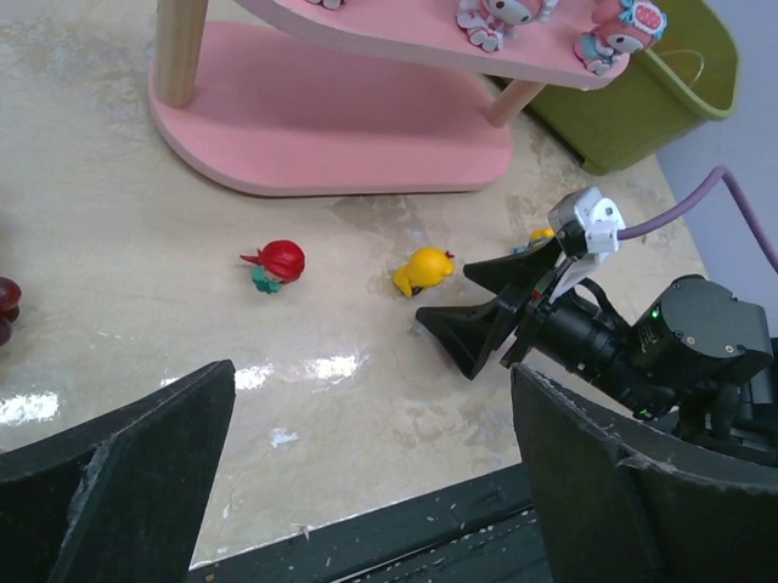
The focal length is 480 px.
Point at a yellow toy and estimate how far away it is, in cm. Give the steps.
Pixel: (430, 264)
Opposite edges: (400, 289), (447, 252)
Size in the image = √((447 − 400)² + (289 − 252)²) = 60 px
Physical size ≈ 5.5 cm
Depth = focal length × physical size / size in the image = 480 × 5.5 / 60 = 44.0 cm
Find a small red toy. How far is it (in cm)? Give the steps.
Pixel: (9, 290)
Opposite edges: (10, 281), (10, 337)
Size in the image = 337 − 281 = 56 px
Physical size ≈ 3.4 cm
Depth = focal length × physical size / size in the image = 480 × 3.4 / 56 = 29.1 cm
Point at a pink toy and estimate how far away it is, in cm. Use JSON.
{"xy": [630, 24], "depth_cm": 33.5}
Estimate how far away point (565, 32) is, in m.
0.381
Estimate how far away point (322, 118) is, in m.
0.446
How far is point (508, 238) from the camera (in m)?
0.551
